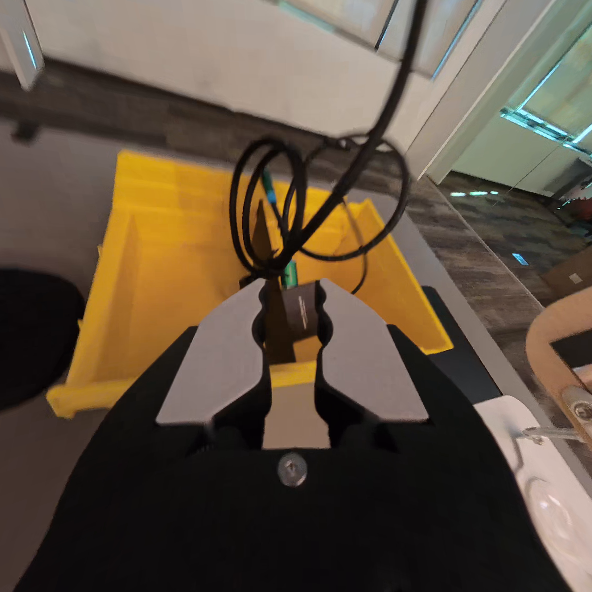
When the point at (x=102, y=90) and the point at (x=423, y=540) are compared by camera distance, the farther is the point at (x=102, y=90).
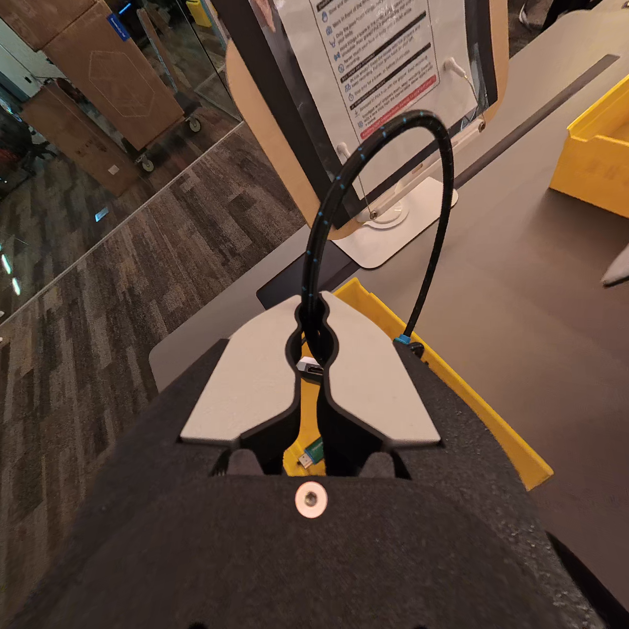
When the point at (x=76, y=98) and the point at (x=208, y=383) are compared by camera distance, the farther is the point at (x=76, y=98).
